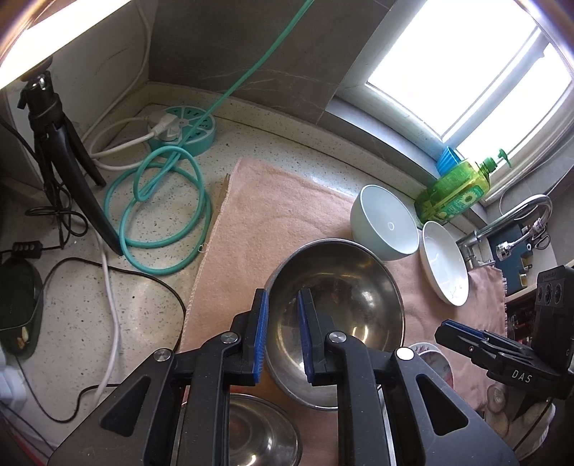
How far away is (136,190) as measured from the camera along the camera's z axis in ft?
0.649

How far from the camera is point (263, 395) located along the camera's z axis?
17.4 cm

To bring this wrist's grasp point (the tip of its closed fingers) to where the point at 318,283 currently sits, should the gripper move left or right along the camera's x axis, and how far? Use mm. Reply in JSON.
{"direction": "right", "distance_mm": 33}

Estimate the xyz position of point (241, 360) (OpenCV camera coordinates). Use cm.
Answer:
(-1.5, 4.5, 7.1)

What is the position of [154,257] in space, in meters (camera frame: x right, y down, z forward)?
(-0.150, 0.023, 0.225)

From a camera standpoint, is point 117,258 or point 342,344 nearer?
point 342,344

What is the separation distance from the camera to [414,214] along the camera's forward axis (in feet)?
1.556

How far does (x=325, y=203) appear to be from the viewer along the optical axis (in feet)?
1.029

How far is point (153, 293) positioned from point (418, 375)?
0.800ft

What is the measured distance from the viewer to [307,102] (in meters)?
0.350

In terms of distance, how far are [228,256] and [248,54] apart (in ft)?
1.088

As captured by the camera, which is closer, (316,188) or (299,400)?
(299,400)

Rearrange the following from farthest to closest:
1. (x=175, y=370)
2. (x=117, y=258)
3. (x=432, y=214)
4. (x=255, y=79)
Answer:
1. (x=432, y=214)
2. (x=255, y=79)
3. (x=117, y=258)
4. (x=175, y=370)

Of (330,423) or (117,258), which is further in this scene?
(117,258)

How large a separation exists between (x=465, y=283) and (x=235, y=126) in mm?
576

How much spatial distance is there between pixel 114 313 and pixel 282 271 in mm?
187

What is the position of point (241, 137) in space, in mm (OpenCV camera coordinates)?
(-77, -184, 368)

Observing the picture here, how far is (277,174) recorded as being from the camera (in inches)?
11.97

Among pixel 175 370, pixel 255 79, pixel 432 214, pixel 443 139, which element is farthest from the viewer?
pixel 443 139

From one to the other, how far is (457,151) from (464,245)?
36.6cm

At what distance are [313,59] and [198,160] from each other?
254 mm

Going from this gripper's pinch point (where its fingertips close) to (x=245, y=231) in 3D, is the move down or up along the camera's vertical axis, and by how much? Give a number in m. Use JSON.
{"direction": "up", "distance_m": 0.043}

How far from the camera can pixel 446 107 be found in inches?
15.62

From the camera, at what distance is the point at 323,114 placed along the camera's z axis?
14.49 inches

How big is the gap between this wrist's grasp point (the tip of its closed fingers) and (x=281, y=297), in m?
0.047

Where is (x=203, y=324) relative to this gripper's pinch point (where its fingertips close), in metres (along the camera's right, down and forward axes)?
(-0.073, 0.045, 0.052)

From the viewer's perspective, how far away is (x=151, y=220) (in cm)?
24.2
